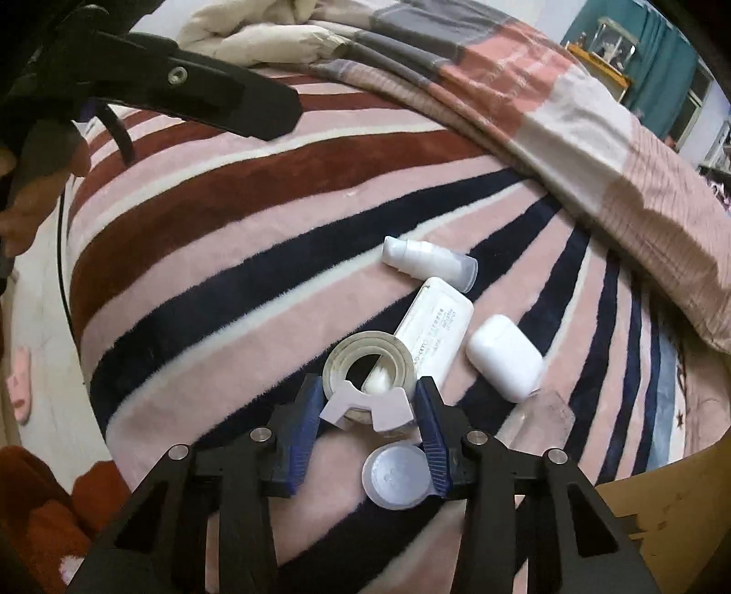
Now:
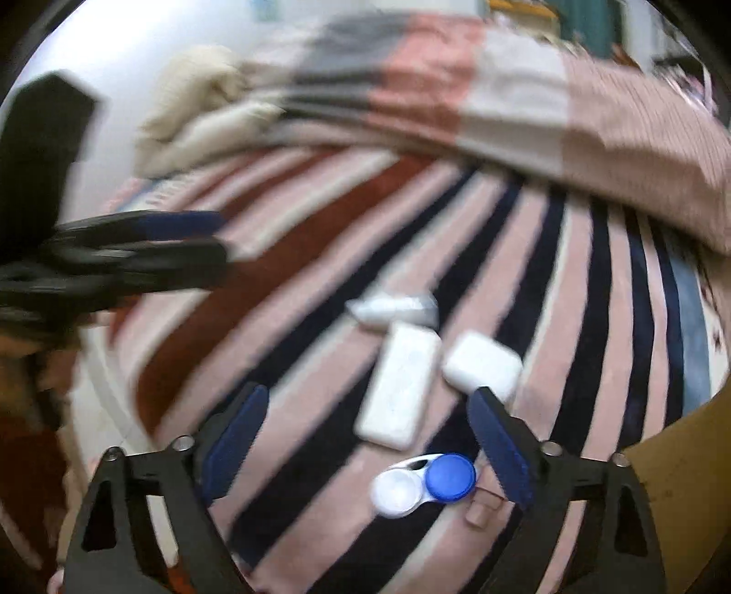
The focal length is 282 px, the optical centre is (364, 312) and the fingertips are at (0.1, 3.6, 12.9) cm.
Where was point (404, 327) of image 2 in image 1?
[440, 281]
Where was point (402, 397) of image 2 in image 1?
[428, 354]
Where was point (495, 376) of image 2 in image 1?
[520, 368]
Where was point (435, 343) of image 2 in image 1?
[470, 311]
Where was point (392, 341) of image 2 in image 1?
[426, 291]
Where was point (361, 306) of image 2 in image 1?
[398, 243]
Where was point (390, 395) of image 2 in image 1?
[416, 347]
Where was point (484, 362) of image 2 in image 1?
[513, 349]
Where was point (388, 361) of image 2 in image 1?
[419, 310]
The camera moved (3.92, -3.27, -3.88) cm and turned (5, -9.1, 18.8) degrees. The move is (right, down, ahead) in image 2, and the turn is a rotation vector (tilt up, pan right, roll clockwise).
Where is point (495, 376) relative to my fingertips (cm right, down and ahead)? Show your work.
Match in image 1: (520, 368)
Lens distortion: too large to triangulate
Estimated depth ~ 16.8 cm
Right of the camera ~ 8.7 cm
Down from the camera ~ 4.3 cm
Offset = (right, down, depth) - fingertips = (8.7, 4.3, 16.8) - (0.1, 3.6, 12.9) = (8.6, 0.7, 3.9) cm
Would the fingertips close on that exact spot? no
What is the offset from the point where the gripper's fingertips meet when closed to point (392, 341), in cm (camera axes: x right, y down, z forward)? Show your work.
Match in image 1: (426, 291)
Lens distortion: small
Without the rotation = (426, 291) rotated by (-5, 9.1, -18.8) degrees = (467, 288)
Parallax in x = 467 - 392 = 75 px
Pixels from centre = 467 - 364 = 103 px
Depth = (focal length * move right - pixels from centre * move ahead) / parallax = (282 * 3.92 - 103 * (-3.88)) / 75 = (1105.44 - (-399.64)) / 75 = 1505.08 / 75 = 20.1 cm
Right of the camera = (x - centre x) * depth / focal length = (392 - 364) * 20.1 / 282 = 2.0 cm
Down from the camera = (y - centre y) * depth / focal length = (341 - 312) * 20.1 / 282 = 2.1 cm
Offset = (right, down, depth) - fingertips = (2.0, 2.1, 20.1) - (0.1, 3.6, 12.9) = (1.9, -1.5, 7.2) cm
Would the fingertips close on that exact spot? no
